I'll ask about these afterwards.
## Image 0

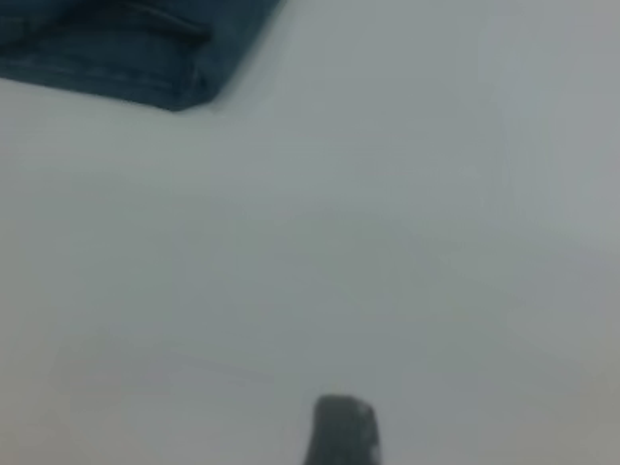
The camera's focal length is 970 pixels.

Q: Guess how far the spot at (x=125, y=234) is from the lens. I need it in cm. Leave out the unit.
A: 49.7
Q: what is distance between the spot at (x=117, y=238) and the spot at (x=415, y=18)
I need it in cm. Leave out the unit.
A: 21.6
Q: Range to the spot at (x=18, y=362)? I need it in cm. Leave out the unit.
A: 46.2
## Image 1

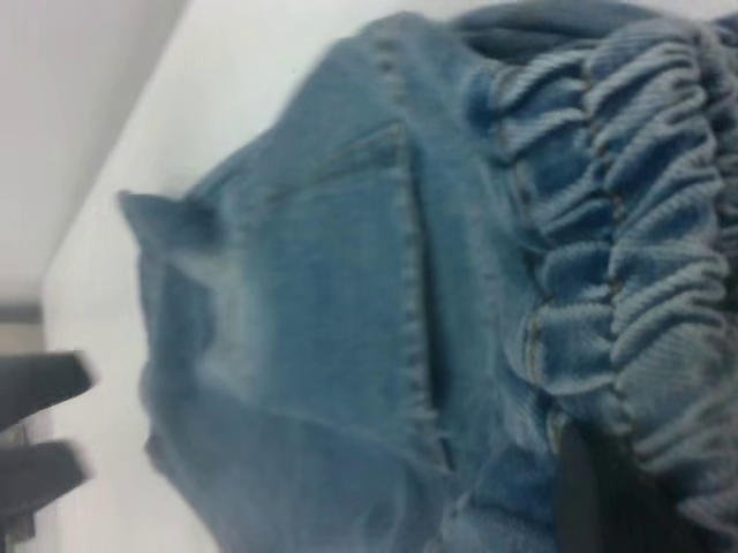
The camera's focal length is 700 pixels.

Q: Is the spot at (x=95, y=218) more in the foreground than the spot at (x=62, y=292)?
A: yep
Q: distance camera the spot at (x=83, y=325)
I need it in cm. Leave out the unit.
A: 83.2
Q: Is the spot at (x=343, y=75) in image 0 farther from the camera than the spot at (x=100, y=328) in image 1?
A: nope
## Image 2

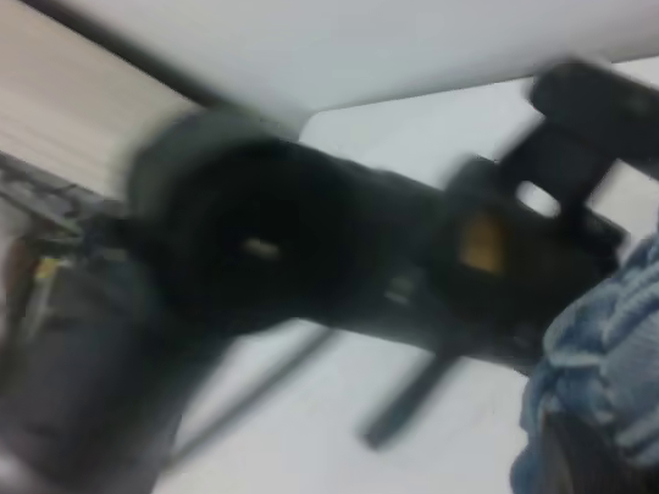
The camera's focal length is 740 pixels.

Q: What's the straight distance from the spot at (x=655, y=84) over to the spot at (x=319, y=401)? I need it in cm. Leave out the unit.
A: 36.7
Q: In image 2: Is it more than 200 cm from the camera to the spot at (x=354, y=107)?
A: nope
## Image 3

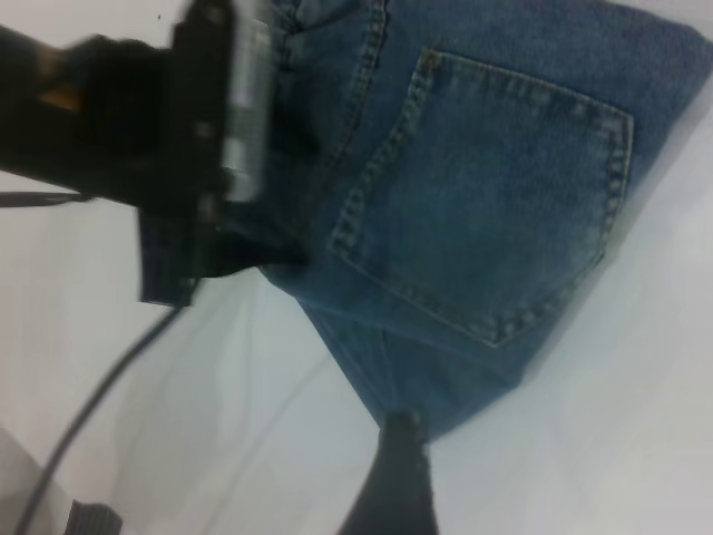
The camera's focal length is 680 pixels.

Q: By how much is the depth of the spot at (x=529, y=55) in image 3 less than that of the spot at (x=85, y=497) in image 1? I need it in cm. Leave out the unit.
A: 48.9
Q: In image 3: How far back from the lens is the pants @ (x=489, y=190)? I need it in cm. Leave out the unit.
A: 36.0
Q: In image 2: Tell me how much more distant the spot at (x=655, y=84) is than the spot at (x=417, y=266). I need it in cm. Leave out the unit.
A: 26.8
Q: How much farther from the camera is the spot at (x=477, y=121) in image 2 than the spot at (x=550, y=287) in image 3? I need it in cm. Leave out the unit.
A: 27.9
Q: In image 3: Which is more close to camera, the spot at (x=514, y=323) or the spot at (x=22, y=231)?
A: spot at (x=514, y=323)
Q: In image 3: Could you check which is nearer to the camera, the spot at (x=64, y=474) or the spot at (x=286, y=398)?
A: spot at (x=286, y=398)
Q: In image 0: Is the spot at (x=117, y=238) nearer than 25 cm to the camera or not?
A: nope
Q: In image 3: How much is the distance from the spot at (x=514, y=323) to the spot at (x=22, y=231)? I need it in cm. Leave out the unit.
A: 56.6
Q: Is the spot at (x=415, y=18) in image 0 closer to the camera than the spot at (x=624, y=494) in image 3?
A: nope
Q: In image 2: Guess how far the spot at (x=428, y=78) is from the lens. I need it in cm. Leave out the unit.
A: 70.5
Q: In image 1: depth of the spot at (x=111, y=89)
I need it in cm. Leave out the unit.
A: 62.8
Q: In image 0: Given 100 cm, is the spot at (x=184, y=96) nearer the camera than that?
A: yep
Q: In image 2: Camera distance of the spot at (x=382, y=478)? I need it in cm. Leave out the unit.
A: 54.3
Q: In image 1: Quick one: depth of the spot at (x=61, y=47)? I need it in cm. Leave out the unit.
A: 56.5
